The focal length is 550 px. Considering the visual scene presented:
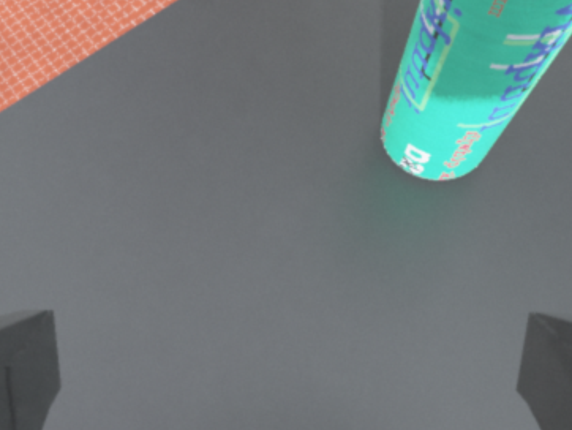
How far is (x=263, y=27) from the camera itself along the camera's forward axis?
321mm

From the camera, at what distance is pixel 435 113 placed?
233 mm

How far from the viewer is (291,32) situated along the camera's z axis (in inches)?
12.60

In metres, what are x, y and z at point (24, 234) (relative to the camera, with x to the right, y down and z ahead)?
(-0.134, 0.010, 0.269)

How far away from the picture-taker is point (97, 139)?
0.291 metres

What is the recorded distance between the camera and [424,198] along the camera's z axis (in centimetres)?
28.0

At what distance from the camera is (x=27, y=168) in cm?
28.4

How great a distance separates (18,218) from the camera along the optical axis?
0.273m

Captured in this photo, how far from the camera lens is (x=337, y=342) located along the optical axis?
0.825ft

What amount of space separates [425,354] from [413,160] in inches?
3.56

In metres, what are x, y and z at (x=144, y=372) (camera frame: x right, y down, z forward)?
(-0.065, 0.072, 0.244)
